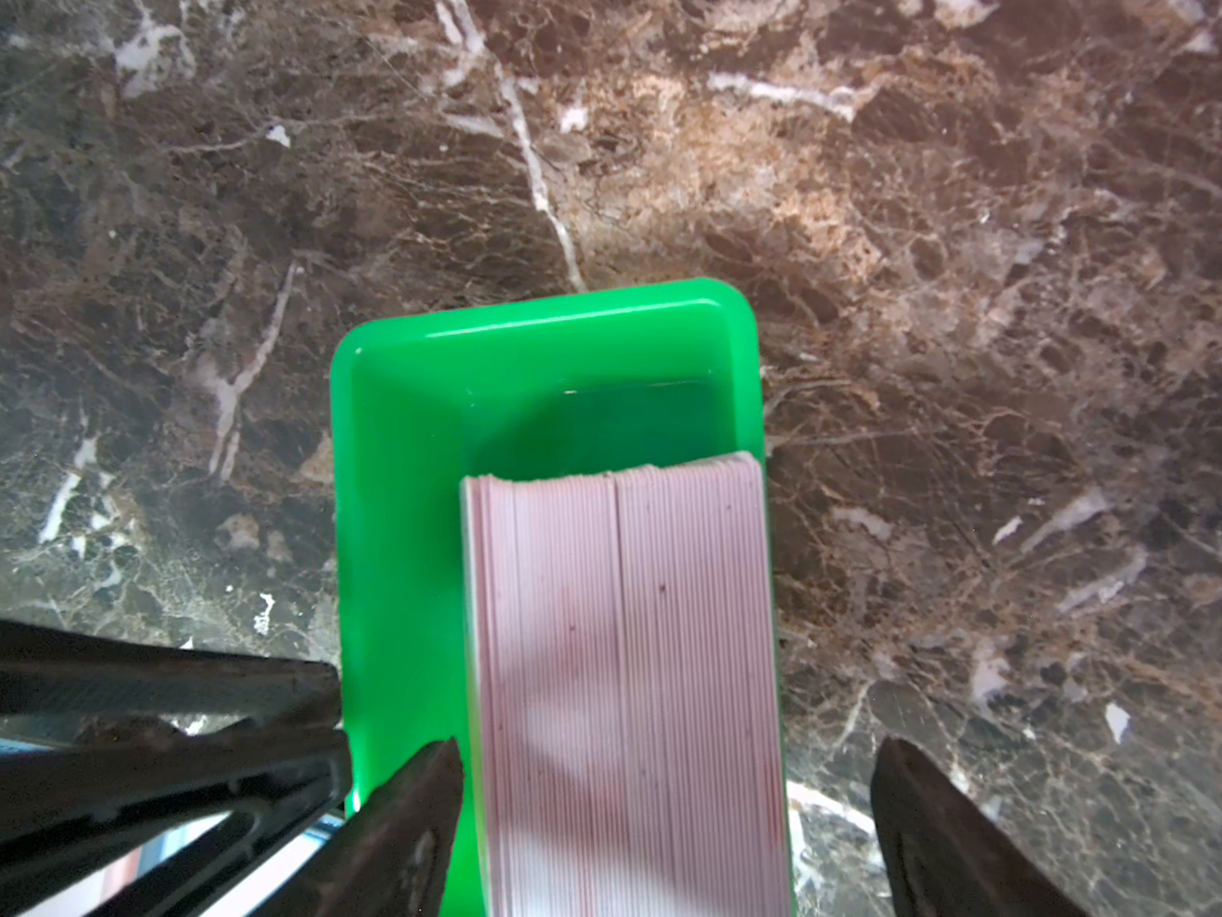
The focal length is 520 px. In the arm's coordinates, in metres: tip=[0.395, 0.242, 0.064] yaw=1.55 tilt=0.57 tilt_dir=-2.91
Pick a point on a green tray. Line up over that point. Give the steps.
Green tray: pixel (457, 387)
Going straight down, the gripper lands at: (665, 760)
Error right in the image: about -0.059 m
Error up in the image: about 0.074 m
Image right, in the arm's axes = (cos(yaw), sin(yaw)) = (cos(1.55), sin(1.55)) = (0.021, 1.000)
Image up, in the arm's axes = (-sin(yaw), cos(yaw)) = (-1.000, 0.021)
Move = error right * image right + error up * image up = -0.059 * (0.021, 1.000) + 0.074 * (-1.000, 0.021) = (-0.075, -0.057) m
Goal = tip + move = (0.395, 0.242) + (-0.075, -0.057) = (0.320, 0.185) m
Distance to move = sqrt((-0.075)^2 + (-0.057)^2) = 0.094 m
Lined up before moving (within 0.02 m)? 0.094 >= 0.02, so no
